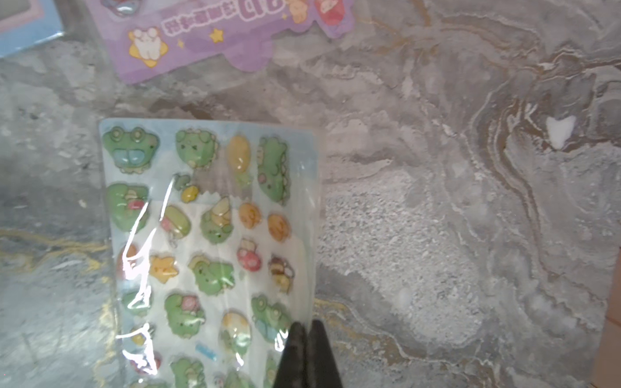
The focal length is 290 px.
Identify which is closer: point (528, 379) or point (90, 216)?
point (90, 216)

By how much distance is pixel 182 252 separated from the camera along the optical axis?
128 mm

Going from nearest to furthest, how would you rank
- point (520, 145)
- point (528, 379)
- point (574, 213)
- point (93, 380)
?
point (93, 380) < point (520, 145) < point (574, 213) < point (528, 379)

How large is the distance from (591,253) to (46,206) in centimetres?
30.7

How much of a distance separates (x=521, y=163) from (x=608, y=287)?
13.3cm

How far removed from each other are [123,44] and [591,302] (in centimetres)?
31.7

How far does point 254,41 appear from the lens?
0.12 meters

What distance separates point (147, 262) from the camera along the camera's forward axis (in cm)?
12.7

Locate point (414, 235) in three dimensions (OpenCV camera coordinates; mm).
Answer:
(56, 20, 161)

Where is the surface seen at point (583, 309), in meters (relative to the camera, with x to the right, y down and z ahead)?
(0.194, 0.076, 0.215)

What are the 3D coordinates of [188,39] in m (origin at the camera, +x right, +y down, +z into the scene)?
(-0.047, -0.056, 0.110)

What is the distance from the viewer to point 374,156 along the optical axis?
0.468 feet

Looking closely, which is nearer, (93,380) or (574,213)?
(93,380)

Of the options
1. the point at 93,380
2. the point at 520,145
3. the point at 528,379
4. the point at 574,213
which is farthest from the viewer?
the point at 528,379

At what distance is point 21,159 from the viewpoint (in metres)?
0.11

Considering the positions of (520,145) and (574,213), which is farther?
(574,213)

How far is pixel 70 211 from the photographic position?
0.12 meters

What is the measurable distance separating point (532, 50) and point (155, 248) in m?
0.20

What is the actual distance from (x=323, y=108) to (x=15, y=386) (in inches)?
6.78

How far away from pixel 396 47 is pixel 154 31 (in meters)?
0.10

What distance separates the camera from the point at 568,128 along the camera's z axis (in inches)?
6.63

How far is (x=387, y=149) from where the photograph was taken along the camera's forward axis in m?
0.14

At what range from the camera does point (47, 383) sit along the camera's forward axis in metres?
0.13
